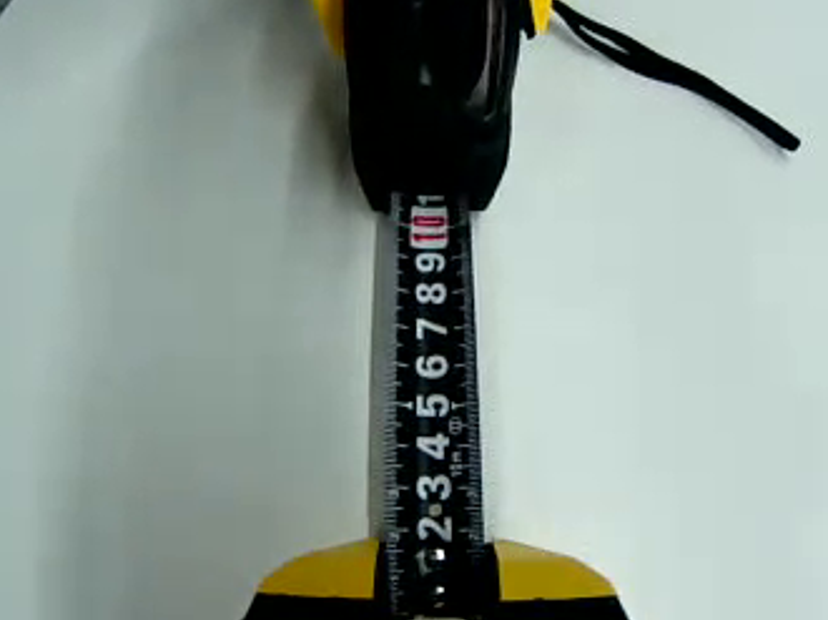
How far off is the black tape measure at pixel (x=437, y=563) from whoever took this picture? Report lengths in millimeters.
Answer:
~110 millimeters
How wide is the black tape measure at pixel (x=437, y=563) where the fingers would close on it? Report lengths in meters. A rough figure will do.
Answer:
~0.02 meters
